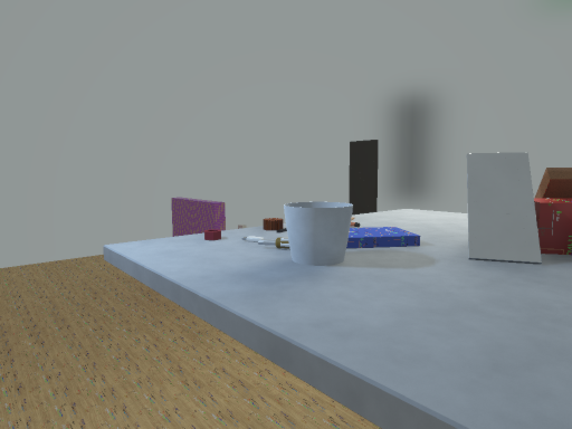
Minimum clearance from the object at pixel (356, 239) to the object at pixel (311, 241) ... 47 mm
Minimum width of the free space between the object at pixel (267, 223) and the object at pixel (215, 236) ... 129 mm
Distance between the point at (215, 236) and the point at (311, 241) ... 276 mm
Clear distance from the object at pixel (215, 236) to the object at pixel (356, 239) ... 210 mm
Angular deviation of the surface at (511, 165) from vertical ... 40°
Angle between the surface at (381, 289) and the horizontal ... 0°
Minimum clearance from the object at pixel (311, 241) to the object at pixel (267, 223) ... 248 mm
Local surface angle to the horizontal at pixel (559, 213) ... 90°
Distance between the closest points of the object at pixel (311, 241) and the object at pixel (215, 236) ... 207 mm
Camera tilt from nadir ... 83°
